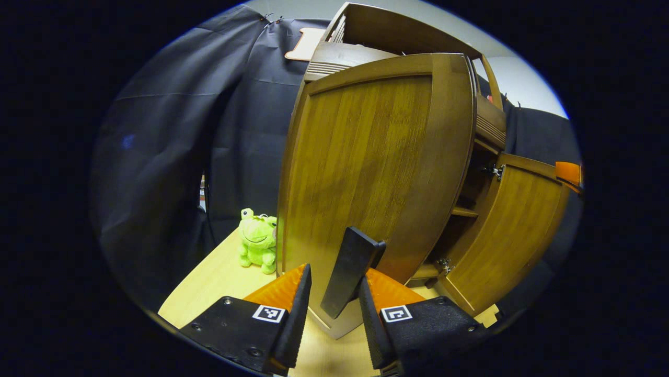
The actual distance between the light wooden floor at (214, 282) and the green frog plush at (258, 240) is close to 252 millimetres.
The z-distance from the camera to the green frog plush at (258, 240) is 475 millimetres.
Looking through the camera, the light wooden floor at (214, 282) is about 365 millimetres away.
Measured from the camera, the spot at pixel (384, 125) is 106 millimetres away.
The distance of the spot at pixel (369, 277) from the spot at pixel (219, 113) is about 763 millimetres.
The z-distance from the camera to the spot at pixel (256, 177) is 721 millimetres.
